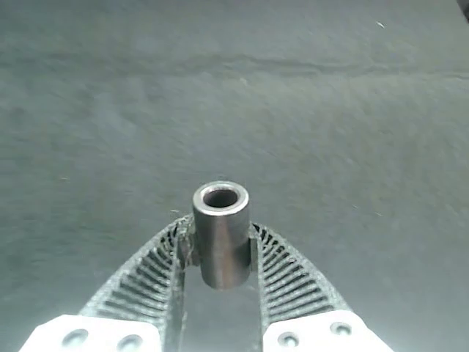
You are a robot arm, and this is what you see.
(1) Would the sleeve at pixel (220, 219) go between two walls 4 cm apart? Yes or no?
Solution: yes
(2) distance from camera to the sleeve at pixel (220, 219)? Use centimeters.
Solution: 11.0 cm
